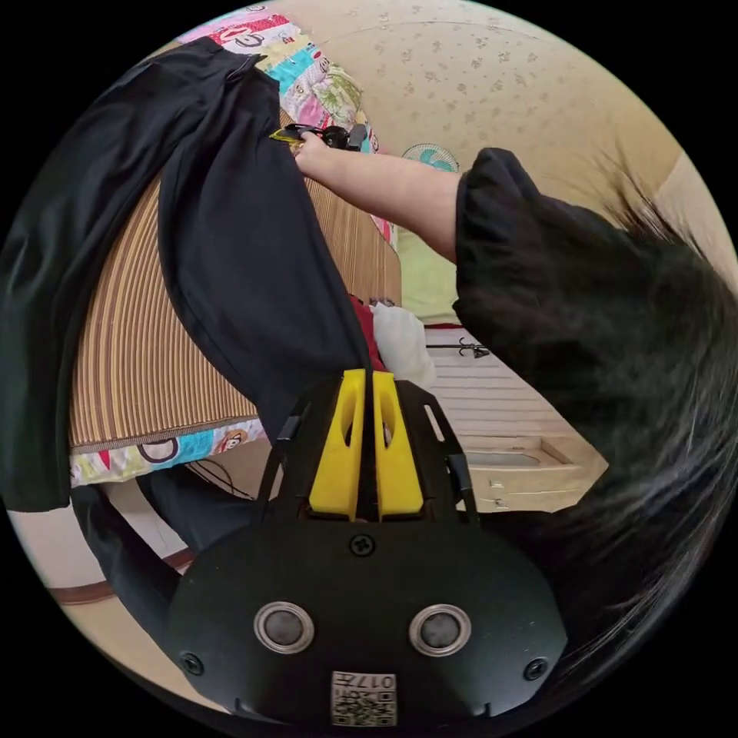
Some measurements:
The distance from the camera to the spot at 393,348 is 55.9 cm.
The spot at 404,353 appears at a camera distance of 58.7 cm.
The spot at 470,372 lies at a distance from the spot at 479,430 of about 61.6 cm.
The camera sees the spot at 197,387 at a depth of 25.8 cm.
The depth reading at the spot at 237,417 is 33.3 cm.
